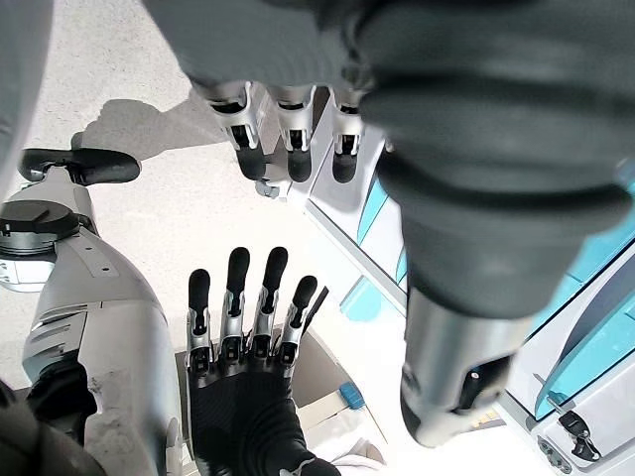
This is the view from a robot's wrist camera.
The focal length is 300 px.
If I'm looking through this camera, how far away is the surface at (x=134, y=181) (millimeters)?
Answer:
743mm.
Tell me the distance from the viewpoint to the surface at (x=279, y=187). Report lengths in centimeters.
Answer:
82.1cm.
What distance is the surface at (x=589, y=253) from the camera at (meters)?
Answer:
0.355m.
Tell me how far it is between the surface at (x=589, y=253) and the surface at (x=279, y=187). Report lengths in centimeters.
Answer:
64.8cm.
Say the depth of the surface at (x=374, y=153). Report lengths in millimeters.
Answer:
583mm.
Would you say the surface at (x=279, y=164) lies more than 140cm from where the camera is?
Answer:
No.
